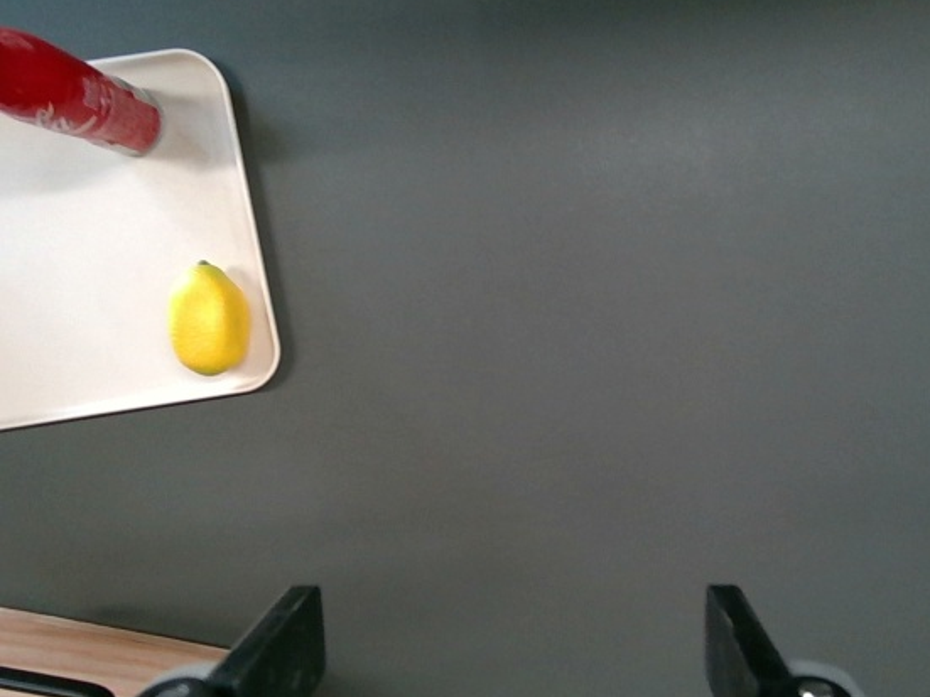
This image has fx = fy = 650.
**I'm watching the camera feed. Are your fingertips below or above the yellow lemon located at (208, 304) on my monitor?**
In the image, the fingertips are below the yellow lemon located at (208, 304).

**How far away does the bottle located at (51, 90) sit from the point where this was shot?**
The depth is 0.385 m.

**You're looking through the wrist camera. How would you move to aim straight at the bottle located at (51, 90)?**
That's 0.288 m left and 0.191 m up.

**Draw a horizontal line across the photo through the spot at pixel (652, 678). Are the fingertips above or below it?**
The fingertips appear above the spot at pixel (652, 678) in the photo.

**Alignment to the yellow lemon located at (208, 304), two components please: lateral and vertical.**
Move 0.244 m left and 0.062 m up to align with the yellow lemon located at (208, 304).

